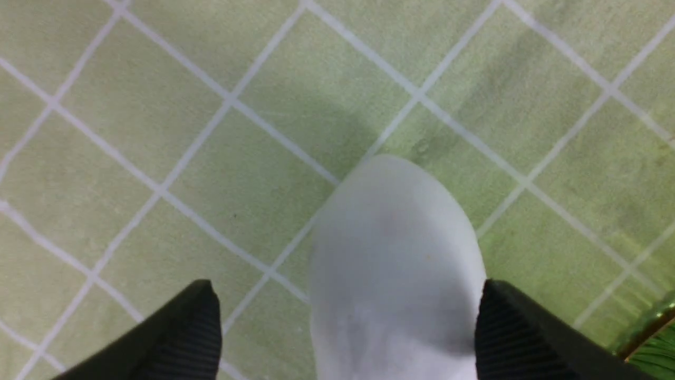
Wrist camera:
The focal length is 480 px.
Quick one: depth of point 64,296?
Somewhere near 17.3 cm.
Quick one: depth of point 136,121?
Somewhere near 16.3 cm.
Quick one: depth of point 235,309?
Somewhere near 17.1 cm.
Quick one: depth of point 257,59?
Somewhere near 15.8 cm.
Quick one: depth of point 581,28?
Somewhere near 15.2 cm.
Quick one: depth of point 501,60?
Somewhere near 15.4 cm.
